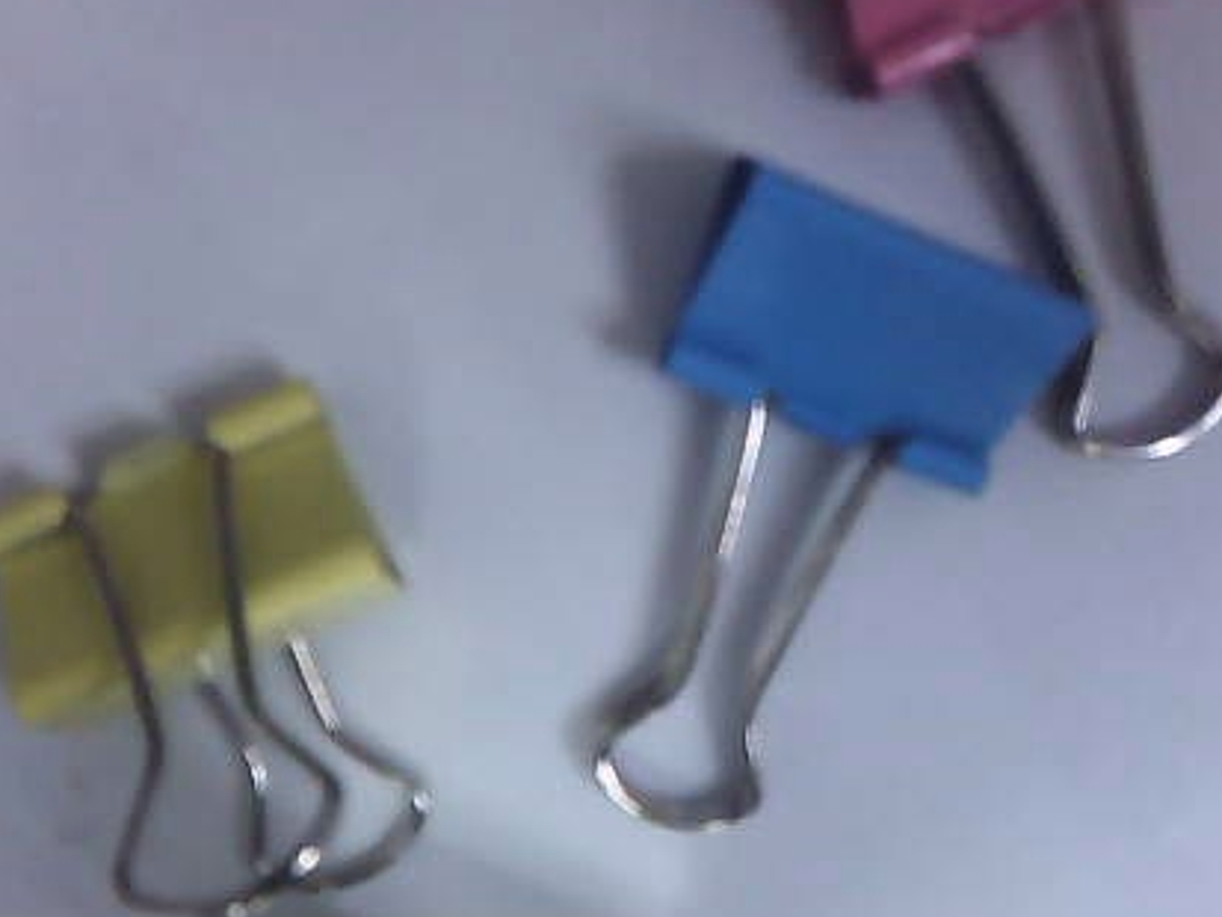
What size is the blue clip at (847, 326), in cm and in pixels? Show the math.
Physical size: about 2.5 cm
Endpoints: (705, 265), (1025, 404)
Apparent size = sqrt((1025 - 705)^2 + (404 - 265)^2) = 349 px
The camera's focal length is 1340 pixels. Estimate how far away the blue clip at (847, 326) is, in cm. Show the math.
Distance = focal length * physical size / apparent size = 1340 * 2.5 / 349 = 9.6 cm
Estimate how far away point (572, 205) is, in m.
0.093
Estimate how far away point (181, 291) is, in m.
0.091
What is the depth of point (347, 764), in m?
0.101
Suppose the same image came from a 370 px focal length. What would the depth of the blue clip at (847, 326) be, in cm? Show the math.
Distance = focal length * physical size / apparent size = 370 * 2.5 / 349 = 2.7 cm
